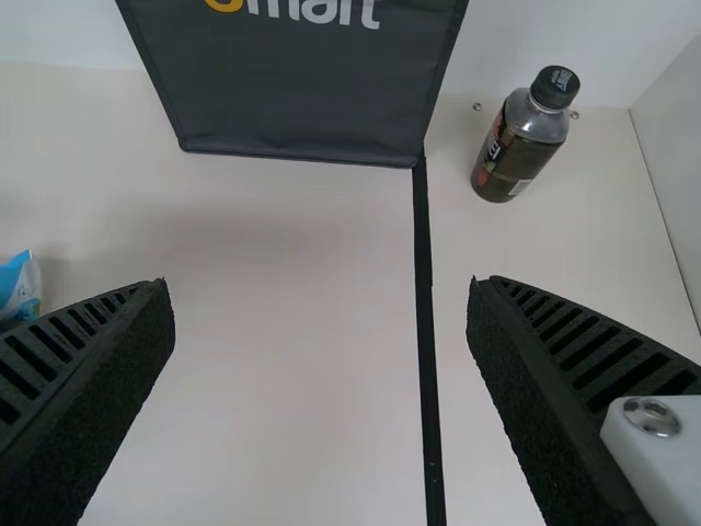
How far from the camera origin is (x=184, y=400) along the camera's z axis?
0.406 metres

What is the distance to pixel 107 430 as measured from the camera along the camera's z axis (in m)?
0.081

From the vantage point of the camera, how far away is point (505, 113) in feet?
1.445

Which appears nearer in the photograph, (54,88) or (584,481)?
(584,481)

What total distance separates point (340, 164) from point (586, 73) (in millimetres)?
356

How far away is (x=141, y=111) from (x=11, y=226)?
206 mm

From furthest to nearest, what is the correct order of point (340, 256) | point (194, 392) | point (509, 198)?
point (509, 198) → point (340, 256) → point (194, 392)

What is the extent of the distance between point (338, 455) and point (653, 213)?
0.482m

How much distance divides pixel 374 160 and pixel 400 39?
0.164 metres

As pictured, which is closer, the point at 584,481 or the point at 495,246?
the point at 584,481

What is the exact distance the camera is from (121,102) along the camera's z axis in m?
0.559

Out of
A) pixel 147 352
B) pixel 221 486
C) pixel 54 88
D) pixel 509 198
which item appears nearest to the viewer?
pixel 147 352

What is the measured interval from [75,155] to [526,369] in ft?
1.944

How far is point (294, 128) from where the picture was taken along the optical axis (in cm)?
49.8

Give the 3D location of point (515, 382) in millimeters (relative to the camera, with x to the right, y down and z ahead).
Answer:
(33, 24, 86)

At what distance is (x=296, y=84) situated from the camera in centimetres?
44.0

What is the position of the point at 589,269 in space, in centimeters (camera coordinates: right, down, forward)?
(27.7, 0.8, 49.7)

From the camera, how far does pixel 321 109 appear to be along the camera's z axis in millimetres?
469

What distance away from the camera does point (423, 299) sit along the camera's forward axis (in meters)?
0.467

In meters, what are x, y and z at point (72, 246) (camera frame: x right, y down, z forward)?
(-0.305, -0.018, 0.467)

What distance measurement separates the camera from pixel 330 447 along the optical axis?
1.301ft

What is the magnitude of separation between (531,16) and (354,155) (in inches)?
10.45

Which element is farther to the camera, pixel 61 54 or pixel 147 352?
pixel 61 54
